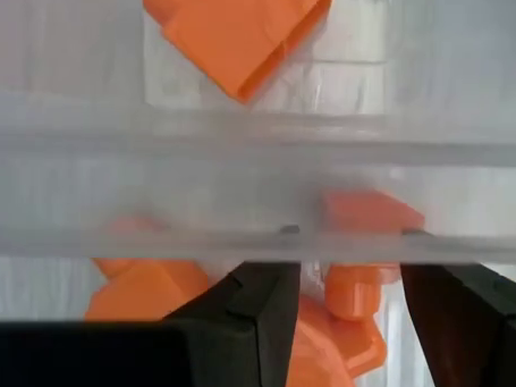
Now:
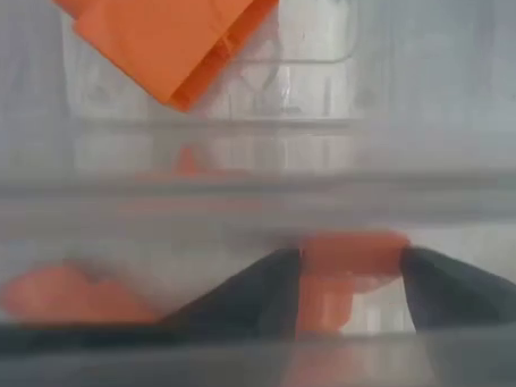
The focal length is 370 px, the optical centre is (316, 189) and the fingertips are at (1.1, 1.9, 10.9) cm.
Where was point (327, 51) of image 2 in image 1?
[370, 53]
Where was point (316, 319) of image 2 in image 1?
[347, 307]
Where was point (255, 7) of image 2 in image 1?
[312, 13]
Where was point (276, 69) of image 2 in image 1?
[323, 69]
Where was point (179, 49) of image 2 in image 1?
[246, 52]
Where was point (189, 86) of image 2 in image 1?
[251, 83]
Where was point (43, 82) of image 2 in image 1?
[126, 76]
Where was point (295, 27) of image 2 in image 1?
[342, 30]
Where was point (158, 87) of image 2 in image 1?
[227, 84]
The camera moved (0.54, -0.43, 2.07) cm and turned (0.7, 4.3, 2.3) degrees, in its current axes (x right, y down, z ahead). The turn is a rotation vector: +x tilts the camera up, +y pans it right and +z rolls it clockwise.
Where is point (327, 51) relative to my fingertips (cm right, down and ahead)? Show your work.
In image 1: (370, 53)
Lens distortion: small
Without the rotation = (370, 53) rotated by (-0.7, -4.3, -2.3) degrees = (336, 58)
Shift in x = 336 − 327 = 9 px, too small to triangulate
Depth by eye ≈ 16.6 cm
Right of the camera = (x − centre x) × depth / focal length = (327 − 316) × 16.6 / 370 = 0.5 cm
Down from the camera = (y − centre y) × depth / focal length = (51 − 189) × 16.6 / 370 = -6.2 cm
From the fingertips = (right, down, depth) − fingertips = (0.5, -6.2, 16.6) − (1.1, 1.9, 10.9) = (-0.6, -8.1, 5.7) cm
Is that point where the fingertips would close? no
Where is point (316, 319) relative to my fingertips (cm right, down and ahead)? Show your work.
In image 1: (347, 307)
Lens distortion: small
Without the rotation = (347, 307) rotated by (-0.7, -4.3, -2.3) degrees = (324, 311)
Shift in x = 324 − 316 = 8 px, too small to triangulate
Depth by eye ≈ 15.2 cm
Right of the camera = (x − centre x) × depth / focal length = (316 − 316) × 15.2 / 370 = 0.0 cm
Down from the camera = (y − centre y) × depth / focal length = (319 − 189) × 15.2 / 370 = 5.3 cm
From the fingertips = (right, down, depth) − fingertips = (0.0, 5.3, 15.2) − (1.1, 1.9, 10.9) = (-1.1, 3.4, 4.3) cm
Is that point where the fingertips would close? no
